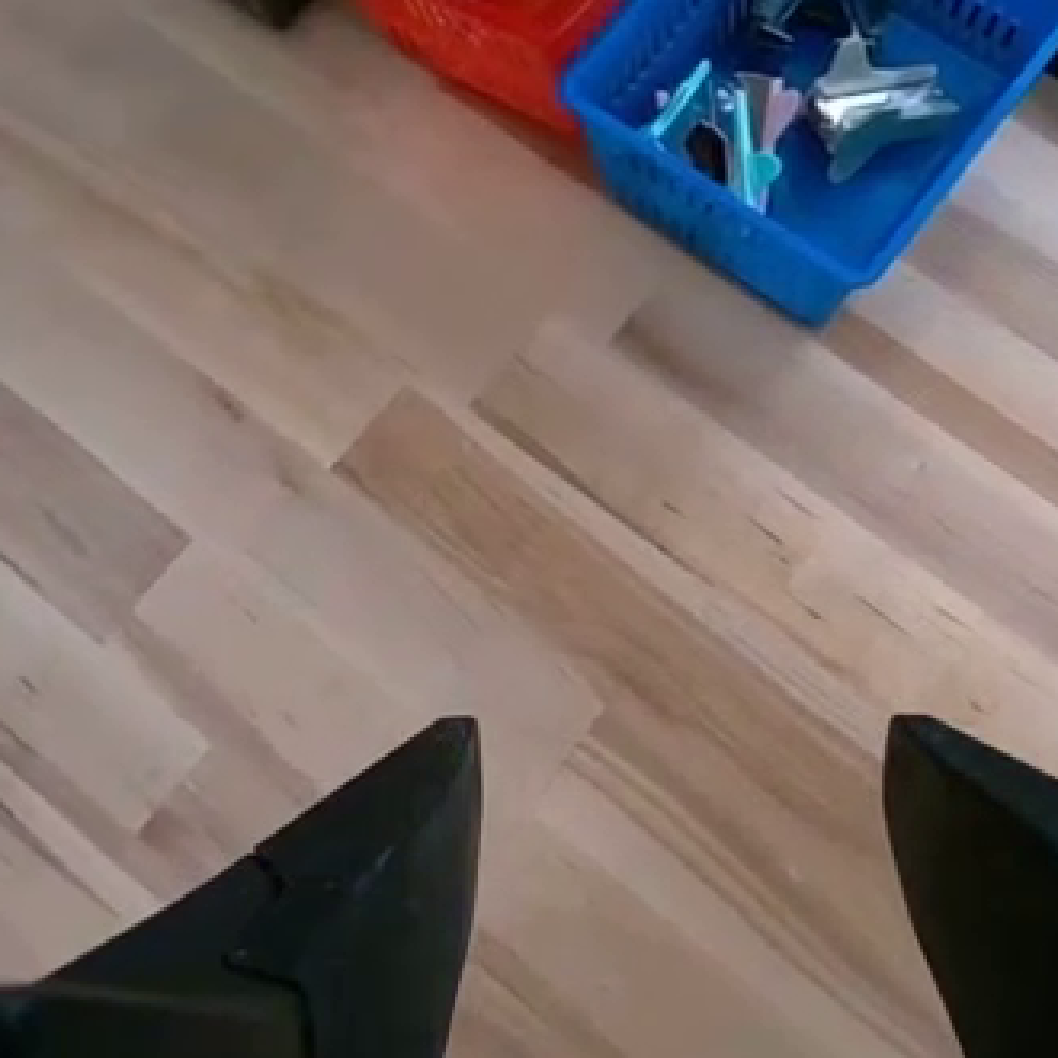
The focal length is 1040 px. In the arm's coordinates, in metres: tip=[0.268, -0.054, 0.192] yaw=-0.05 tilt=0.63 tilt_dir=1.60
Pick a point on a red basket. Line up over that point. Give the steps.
Red basket: at (498, 46)
Where the gripper would land: (678, 826)
Gap right in the picture ≈ -0.052 m
Gap up in the picture ≈ 0.231 m
Picture right, in the arm's axes = (cos(yaw), sin(yaw)) = (cos(-0.05), sin(-0.05)) = (0.999, -0.050)
Picture up, in the arm's axes = (-sin(yaw), cos(yaw)) = (0.050, 0.999)
Move = gap right × picture right + gap up × picture up = -0.052 × (0.999, -0.050) + 0.231 × (0.050, 0.999) = (-0.040, 0.233) m
New position = tip + move = (0.268, -0.054) + (-0.040, 0.233) = (0.228, 0.179) m
Distance to move = √((-0.040)² + 0.233²) = 0.236 m
Lined up already (within 0.02 m)? 0.236 ≥ 0.02, so no
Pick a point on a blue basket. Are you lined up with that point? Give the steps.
Blue basket: at (806, 251)
Where the gripper would land: (678, 826)
Gap right in the picture ≈ 0.038 m
Gap up in the picture ≈ 0.156 m
Picture right, in the arm's axes = (cos(yaw), sin(yaw)) = (cos(-0.05), sin(-0.05)) = (0.999, -0.050)
Picture up, in the arm's axes = (-sin(yaw), cos(yaw)) = (0.050, 0.999)
Move = gap right × picture right + gap up × picture up = 0.038 × (0.999, -0.050) + 0.156 × (0.050, 0.999) = (0.046, 0.154) m
New position = tip + move = (0.268, -0.054) + (0.046, 0.154) = (0.314, 0.100) m
Distance to move = √(0.046² + 0.154²) = 0.161 m
Lined up (within 0.02 m)? 0.161 ≥ 0.02, so no
